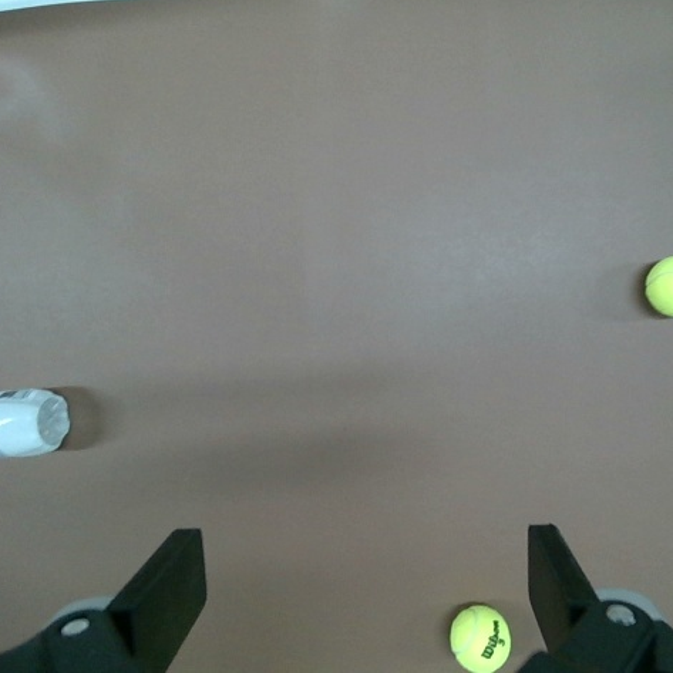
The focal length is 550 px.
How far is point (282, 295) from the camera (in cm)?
62.8
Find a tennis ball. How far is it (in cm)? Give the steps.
Pixel: (480, 633)
Edges: (450, 638), (510, 638)
Size in the image = 510 - 450 = 60 px
Physical size ≈ 6.6 cm
Distance from the camera = focal length × physical size / size in the image = 550 × 6.6 / 60 = 60.5 cm
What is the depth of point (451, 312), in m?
0.63
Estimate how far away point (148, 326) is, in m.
0.63
